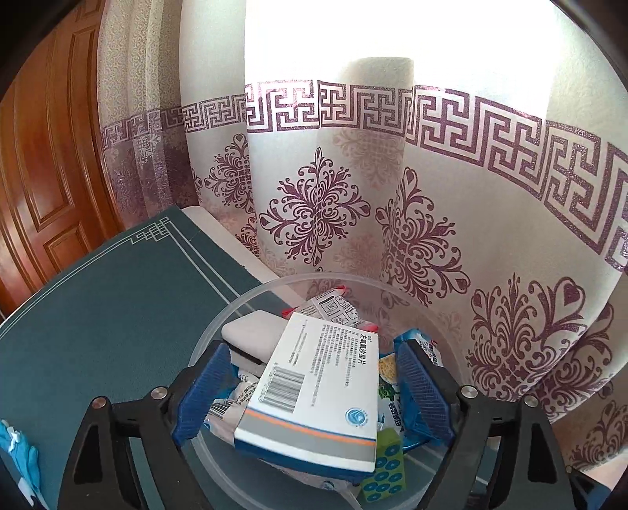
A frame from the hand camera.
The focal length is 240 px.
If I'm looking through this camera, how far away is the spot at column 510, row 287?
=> 5 inches
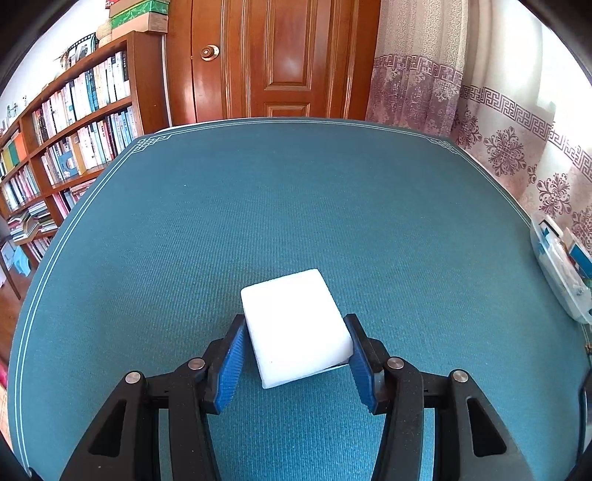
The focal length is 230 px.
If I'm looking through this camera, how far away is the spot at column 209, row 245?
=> 7 inches
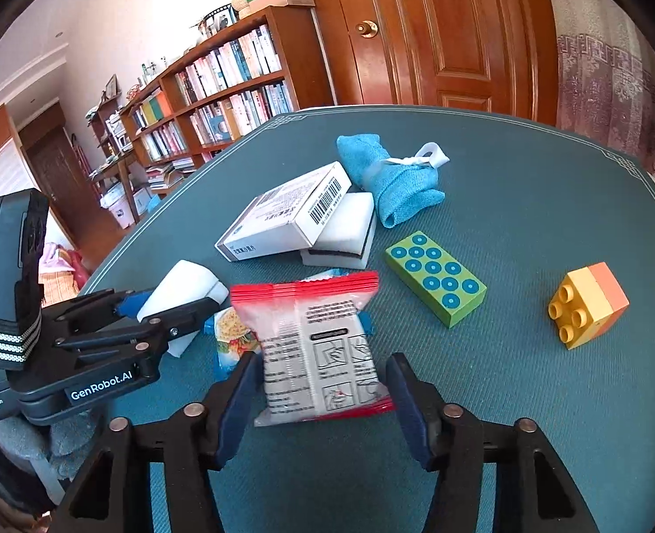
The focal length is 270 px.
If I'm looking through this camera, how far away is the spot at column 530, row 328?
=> 5 inches
